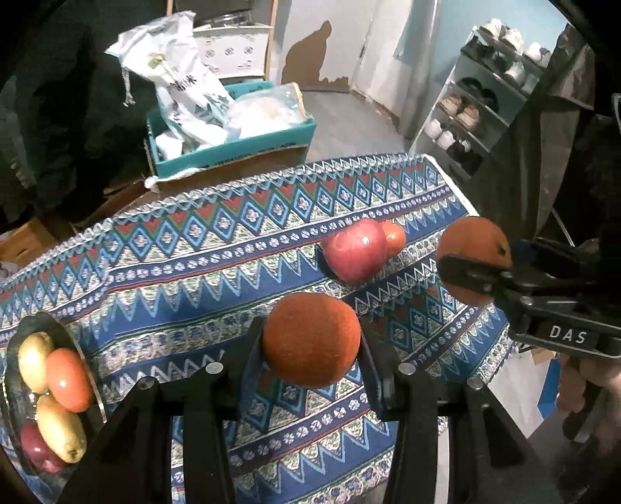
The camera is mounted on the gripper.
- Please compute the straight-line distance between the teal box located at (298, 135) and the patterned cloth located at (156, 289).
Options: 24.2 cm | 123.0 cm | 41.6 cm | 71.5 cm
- 41.6 cm
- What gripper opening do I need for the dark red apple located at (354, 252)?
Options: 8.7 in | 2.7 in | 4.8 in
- 2.7 in
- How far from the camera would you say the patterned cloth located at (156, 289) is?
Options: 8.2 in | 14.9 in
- 8.2 in
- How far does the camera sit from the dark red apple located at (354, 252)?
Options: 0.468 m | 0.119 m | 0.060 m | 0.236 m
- 0.236 m
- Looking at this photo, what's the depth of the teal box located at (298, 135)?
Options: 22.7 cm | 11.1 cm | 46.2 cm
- 46.2 cm
